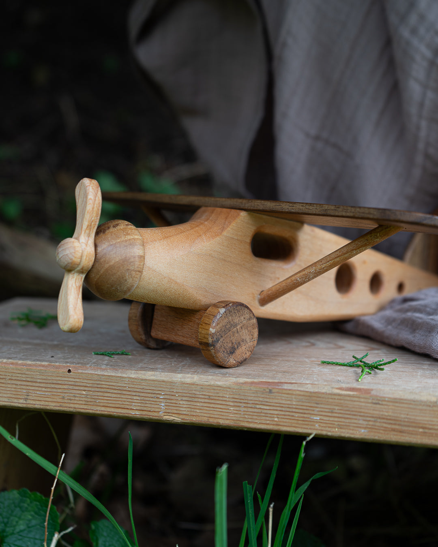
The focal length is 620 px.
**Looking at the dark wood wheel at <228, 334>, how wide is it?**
approx. 1.7 inches

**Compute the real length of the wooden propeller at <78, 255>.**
approx. 3.6 inches

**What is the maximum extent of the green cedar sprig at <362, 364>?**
approx. 1.9 inches

